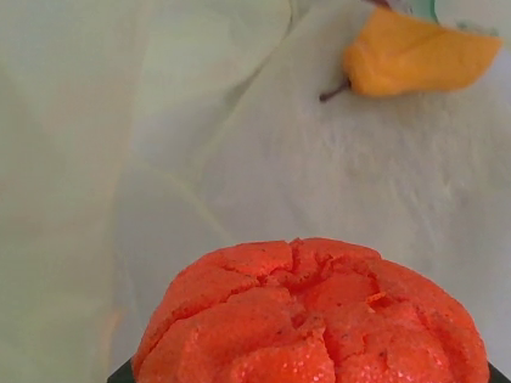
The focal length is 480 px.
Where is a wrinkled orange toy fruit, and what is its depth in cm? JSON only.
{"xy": [308, 361], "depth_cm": 6.6}
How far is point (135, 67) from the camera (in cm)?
21.6
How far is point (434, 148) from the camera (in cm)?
27.0
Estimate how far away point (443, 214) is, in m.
0.25
